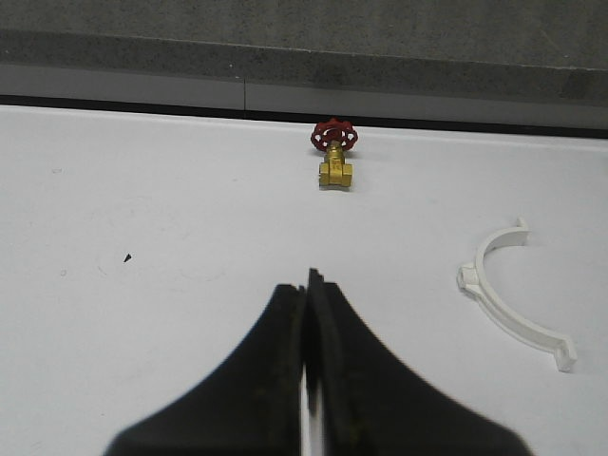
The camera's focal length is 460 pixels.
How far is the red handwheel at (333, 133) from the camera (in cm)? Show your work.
Real size ~ 5.0 cm
Opposite edges: (311, 135), (356, 133)
Size in pixels = sqrt((356 - 311)**2 + (135 - 133)**2) = 45 px
Distance from the camera = focal length * real size / size in pixels = 460 * 5.0 / 45 = 51.1 cm
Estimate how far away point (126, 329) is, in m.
0.36
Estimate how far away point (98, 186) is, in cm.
47.3
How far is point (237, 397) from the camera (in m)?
0.07
